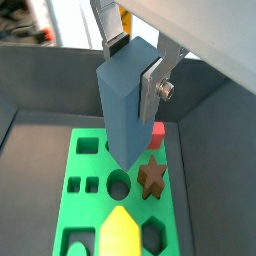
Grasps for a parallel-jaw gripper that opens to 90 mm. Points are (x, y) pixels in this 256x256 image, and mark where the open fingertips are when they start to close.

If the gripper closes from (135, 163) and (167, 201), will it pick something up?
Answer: Yes

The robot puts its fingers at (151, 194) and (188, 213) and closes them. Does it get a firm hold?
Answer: No

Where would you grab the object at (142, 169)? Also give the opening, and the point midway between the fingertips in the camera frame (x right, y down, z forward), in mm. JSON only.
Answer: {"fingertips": [[133, 169], [167, 190]], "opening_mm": 75, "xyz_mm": [52, 80, 321]}

